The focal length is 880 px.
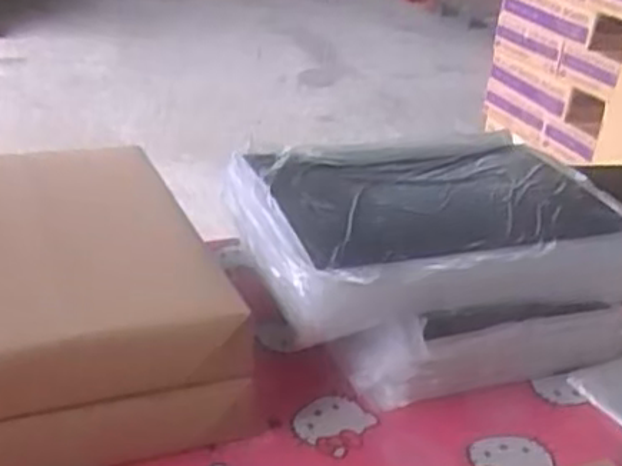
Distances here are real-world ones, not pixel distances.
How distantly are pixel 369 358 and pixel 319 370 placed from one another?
0.05m

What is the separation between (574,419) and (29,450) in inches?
20.56

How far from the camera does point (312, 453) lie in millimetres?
800

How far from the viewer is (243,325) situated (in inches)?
30.64

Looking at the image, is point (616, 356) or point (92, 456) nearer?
point (92, 456)

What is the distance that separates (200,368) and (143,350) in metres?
0.08

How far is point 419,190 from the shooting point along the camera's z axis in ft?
3.41

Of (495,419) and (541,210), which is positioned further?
(541,210)

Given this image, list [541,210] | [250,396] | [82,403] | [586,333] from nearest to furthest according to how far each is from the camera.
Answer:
[82,403] < [250,396] < [586,333] < [541,210]

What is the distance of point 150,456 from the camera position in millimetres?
765

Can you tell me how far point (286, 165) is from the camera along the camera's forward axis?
104.7cm

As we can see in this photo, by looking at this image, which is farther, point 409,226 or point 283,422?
point 409,226

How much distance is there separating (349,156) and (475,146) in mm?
194

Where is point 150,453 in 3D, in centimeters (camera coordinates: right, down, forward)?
(-13.9, 19.2, 76.5)

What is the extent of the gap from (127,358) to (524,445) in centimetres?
38.9

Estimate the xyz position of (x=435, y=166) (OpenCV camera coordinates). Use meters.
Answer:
(0.155, -0.083, 1.095)

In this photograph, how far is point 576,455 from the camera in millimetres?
833

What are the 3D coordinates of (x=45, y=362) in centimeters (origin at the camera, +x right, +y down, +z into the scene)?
(-20.6, 10.0, 68.2)

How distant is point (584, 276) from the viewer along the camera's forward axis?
95.5cm

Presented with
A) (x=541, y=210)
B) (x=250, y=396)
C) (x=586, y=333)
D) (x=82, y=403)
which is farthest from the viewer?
(x=541, y=210)

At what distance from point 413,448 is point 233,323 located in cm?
22.2

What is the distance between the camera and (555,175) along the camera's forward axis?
1109mm

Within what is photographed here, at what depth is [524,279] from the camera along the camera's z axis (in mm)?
931
